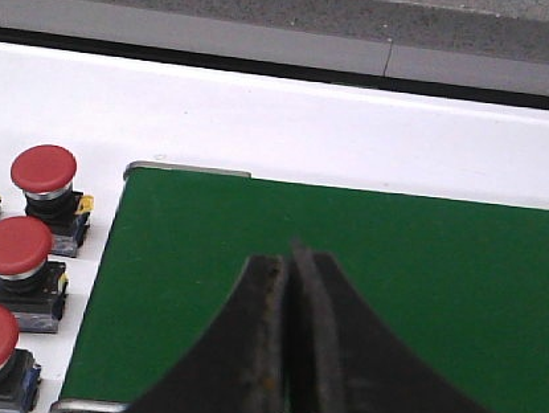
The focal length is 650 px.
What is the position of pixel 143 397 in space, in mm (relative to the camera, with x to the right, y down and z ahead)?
(-14, 21, 73)

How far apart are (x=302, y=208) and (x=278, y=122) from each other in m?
0.165

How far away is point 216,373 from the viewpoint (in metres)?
0.079

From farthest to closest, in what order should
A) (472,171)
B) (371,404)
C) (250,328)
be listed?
(472,171) > (250,328) > (371,404)

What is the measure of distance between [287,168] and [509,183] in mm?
181

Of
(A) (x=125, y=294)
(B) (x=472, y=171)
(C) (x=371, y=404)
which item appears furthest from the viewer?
(B) (x=472, y=171)

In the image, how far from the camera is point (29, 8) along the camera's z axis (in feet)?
1.850

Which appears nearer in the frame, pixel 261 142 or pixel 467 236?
pixel 467 236

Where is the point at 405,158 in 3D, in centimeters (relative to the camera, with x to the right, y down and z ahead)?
(10.9, -4.0, 53.5)

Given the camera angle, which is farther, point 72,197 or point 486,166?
point 486,166

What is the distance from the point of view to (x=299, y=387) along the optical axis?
0.108 meters

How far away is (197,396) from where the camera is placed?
73 mm

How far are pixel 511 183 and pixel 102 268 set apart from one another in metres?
0.333

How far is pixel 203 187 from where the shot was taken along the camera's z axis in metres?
0.406

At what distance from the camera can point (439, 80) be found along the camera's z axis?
586 millimetres

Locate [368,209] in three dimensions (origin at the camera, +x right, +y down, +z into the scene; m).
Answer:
(0.059, 0.002, 0.406)

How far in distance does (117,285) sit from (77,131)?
0.205 m

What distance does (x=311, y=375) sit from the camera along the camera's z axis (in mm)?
97

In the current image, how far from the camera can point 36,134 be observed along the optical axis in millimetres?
516

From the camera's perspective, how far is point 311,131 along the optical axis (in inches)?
21.47

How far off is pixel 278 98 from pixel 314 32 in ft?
0.216

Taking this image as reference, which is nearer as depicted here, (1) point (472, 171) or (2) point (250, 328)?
(2) point (250, 328)

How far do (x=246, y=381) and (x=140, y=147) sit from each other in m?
0.457
